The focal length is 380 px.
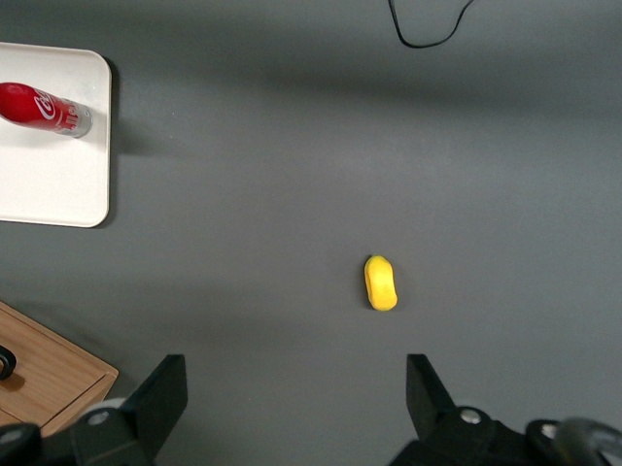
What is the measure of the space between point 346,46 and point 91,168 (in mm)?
438

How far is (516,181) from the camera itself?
1.946 feet

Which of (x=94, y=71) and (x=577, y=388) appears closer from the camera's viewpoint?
(x=94, y=71)

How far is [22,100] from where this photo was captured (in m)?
0.447

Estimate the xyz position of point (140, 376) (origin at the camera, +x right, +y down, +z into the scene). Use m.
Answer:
(-0.292, 0.239, 0.620)

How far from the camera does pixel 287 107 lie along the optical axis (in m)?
0.576

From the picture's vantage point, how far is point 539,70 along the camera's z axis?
575mm

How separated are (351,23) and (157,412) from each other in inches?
23.33

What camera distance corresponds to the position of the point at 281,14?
0.561m

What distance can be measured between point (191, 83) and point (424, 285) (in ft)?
1.589

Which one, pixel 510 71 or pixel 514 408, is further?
pixel 514 408

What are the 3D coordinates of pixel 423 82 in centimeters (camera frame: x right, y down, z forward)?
(16.6, -23.4, 57.4)

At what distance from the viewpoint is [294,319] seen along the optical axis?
24.13 inches

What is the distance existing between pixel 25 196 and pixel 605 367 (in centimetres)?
99.3

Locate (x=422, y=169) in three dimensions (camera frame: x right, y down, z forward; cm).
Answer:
(16.8, -10.1, 58.9)

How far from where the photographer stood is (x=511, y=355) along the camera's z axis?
624 mm

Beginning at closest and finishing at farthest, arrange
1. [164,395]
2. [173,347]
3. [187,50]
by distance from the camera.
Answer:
[164,395] → [187,50] → [173,347]

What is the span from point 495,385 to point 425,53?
0.555 m

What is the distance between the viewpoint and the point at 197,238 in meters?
0.596

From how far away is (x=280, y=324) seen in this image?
2.013ft

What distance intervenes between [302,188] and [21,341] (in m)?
0.481

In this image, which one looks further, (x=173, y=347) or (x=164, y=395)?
(x=173, y=347)

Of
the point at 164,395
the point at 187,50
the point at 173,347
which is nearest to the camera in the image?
the point at 164,395
